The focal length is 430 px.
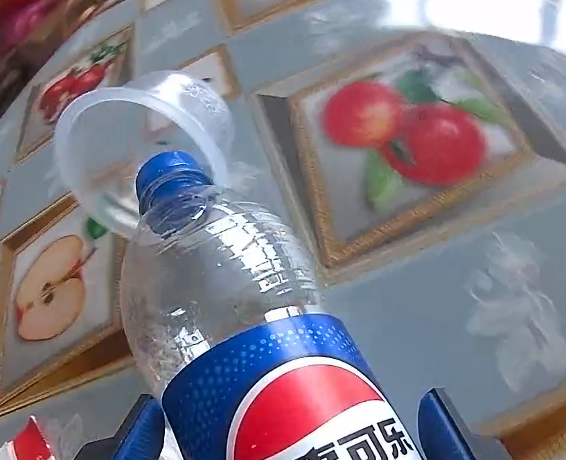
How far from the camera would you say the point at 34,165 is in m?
0.308

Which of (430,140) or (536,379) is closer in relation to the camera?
(536,379)

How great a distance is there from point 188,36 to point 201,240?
26.9 centimetres

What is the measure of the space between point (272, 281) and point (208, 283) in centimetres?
1.6

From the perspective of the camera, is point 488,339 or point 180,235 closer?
point 180,235

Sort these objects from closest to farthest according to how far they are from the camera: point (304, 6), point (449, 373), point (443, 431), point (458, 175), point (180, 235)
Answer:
point (443, 431), point (180, 235), point (449, 373), point (458, 175), point (304, 6)

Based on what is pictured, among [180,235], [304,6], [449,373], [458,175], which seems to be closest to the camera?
[180,235]

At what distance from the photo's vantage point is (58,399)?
0.189 meters

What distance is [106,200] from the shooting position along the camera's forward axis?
183 millimetres

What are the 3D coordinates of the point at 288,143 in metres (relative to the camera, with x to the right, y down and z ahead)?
(0.003, -0.045, 0.220)

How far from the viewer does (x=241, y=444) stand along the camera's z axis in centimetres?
8.3

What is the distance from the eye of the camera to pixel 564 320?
134mm

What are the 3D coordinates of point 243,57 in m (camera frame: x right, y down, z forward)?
(-0.027, -0.119, 0.276)

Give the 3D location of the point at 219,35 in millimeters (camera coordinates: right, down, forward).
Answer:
(-48, -152, 305)

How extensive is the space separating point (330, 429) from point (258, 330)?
0.095 ft

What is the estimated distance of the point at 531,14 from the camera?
0.220m

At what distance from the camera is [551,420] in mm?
118

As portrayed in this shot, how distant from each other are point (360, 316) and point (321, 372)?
73 millimetres

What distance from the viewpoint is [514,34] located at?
0.703 ft

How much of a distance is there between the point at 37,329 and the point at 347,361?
20.3cm

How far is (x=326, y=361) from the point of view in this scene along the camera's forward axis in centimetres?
9.5

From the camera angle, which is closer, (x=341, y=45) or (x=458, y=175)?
(x=458, y=175)

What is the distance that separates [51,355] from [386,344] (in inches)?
6.99
